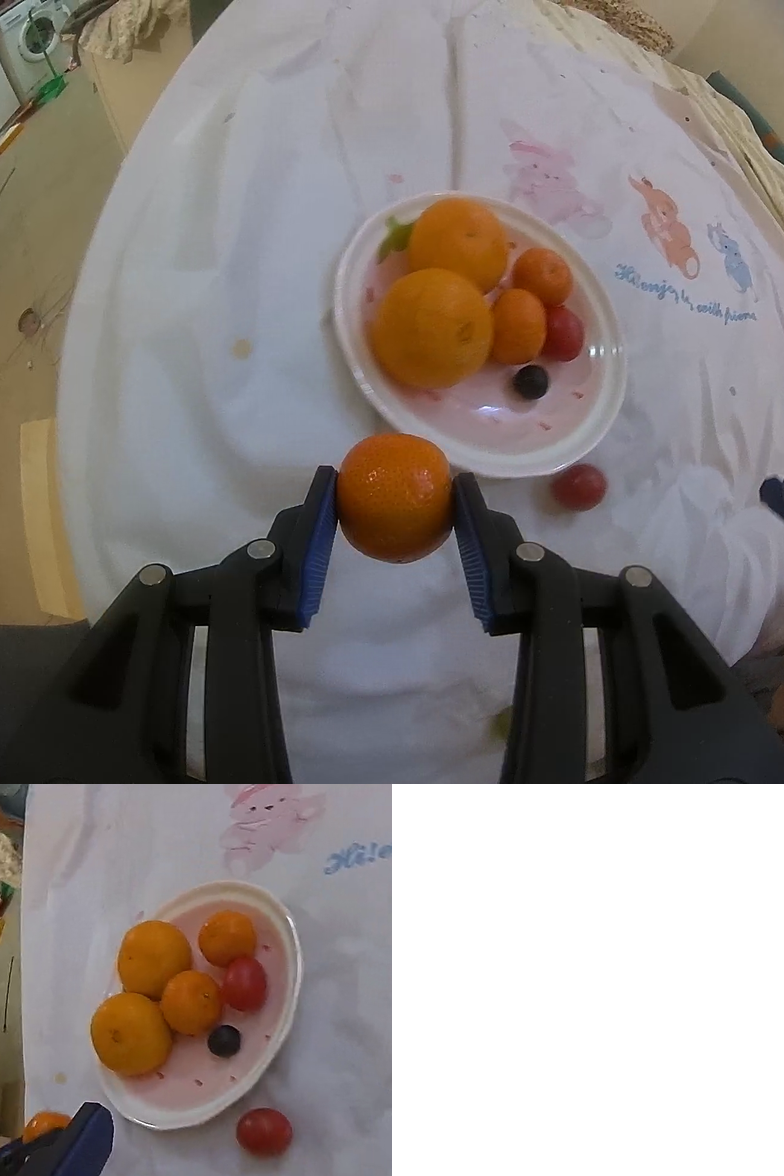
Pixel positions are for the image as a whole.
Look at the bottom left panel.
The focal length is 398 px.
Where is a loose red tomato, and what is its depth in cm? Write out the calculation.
Location: (265, 1131)
Edges: (235, 1133), (292, 1133)
Size in pixels = 292 − 235 = 57 px
True size ≈ 3.4 cm
Depth = focal length × true size / size in pixels = 398 × 3.4 / 57 = 23.7 cm
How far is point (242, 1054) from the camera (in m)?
0.266
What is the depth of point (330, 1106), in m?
0.222
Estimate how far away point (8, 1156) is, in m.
0.167
